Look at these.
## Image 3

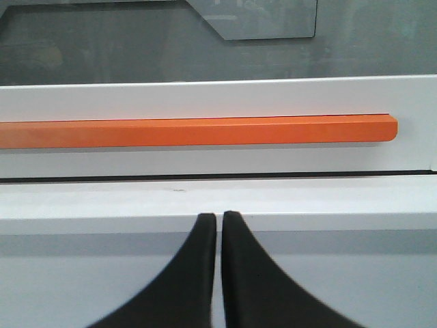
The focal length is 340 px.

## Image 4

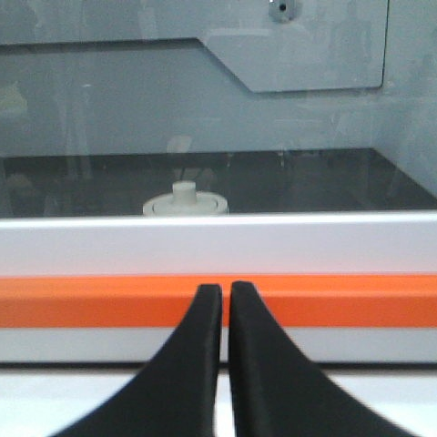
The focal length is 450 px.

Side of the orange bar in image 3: right.
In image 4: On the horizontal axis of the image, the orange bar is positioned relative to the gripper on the left.
